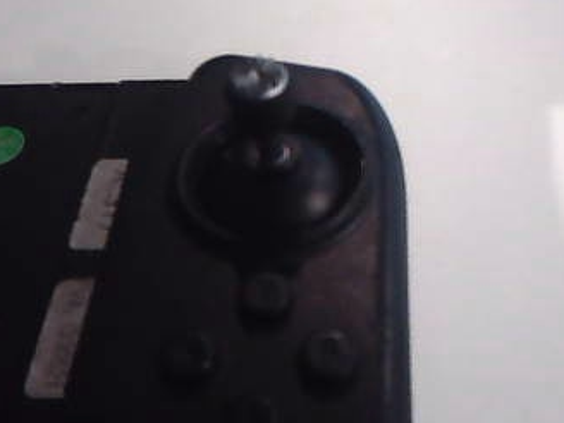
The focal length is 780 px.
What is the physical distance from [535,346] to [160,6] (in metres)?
0.121

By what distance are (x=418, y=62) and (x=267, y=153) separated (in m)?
0.077

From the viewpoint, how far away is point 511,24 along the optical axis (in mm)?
180

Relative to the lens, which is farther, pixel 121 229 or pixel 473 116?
pixel 473 116

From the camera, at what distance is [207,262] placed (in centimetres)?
11.1

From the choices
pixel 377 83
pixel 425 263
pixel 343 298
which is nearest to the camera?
pixel 343 298

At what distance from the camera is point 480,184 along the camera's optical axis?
15.9cm

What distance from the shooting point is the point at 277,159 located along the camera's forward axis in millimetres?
113

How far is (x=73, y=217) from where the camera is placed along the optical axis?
133 mm

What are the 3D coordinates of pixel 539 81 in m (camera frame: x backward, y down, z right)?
(-0.170, -0.029, 0.057)

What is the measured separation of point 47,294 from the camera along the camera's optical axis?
12.4cm

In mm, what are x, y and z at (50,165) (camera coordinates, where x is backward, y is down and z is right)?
(-141, -8, -41)

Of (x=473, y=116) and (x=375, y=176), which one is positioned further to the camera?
(x=473, y=116)

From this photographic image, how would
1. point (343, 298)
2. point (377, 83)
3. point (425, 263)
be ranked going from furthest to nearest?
point (377, 83) > point (425, 263) > point (343, 298)

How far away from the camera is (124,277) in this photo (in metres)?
0.113

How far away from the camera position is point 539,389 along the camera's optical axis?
136 mm

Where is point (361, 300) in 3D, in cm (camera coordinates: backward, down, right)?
(-10.4, 1.2, 1.1)

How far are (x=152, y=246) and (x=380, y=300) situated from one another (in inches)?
1.35

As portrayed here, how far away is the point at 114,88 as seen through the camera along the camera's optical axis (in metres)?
0.152

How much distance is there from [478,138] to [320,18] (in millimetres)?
51

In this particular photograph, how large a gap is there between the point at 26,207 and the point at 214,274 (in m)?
0.044

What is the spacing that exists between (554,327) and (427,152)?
0.045 metres

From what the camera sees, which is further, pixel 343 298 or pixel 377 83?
pixel 377 83
